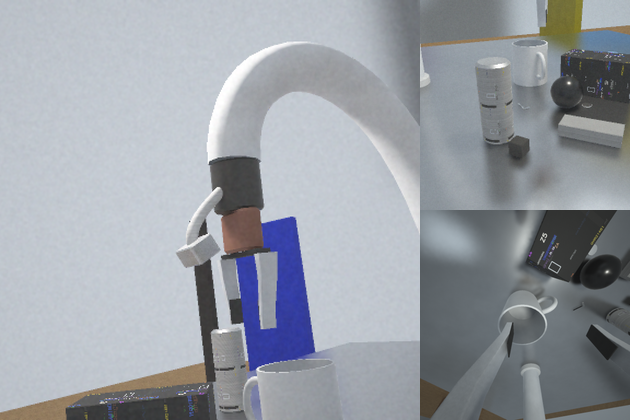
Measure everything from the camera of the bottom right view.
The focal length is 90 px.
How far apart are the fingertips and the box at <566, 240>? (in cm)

11.7 cm

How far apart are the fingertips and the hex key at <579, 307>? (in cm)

20.3 cm

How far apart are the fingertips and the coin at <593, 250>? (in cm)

21.6 cm

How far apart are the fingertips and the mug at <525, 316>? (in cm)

16.3 cm

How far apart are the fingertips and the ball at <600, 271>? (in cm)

15.3 cm

